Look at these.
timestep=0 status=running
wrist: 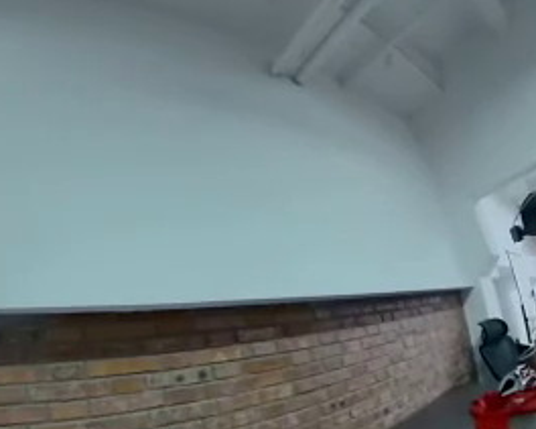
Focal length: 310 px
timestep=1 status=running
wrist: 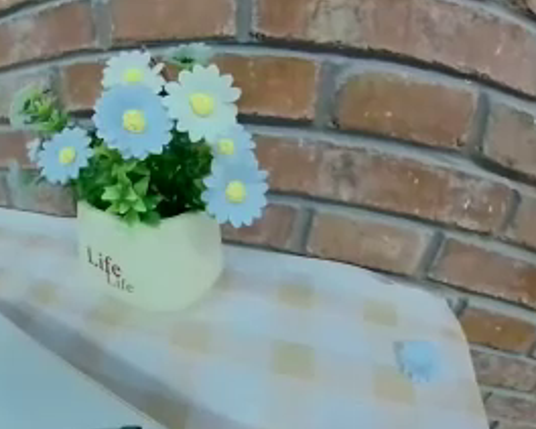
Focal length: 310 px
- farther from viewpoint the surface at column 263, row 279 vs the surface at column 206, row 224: the surface at column 263, row 279
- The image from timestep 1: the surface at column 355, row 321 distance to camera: 245 mm
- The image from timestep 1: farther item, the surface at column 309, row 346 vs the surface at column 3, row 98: the surface at column 3, row 98
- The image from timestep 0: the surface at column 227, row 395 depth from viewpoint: 951 mm
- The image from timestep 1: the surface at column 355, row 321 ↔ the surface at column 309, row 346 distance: 51 mm
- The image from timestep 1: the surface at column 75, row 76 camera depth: 253 mm
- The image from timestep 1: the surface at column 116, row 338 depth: 190 mm
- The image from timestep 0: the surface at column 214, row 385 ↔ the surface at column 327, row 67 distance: 2342 mm
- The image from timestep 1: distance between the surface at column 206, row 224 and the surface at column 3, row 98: 287 mm
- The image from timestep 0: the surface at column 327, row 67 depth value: 2426 mm
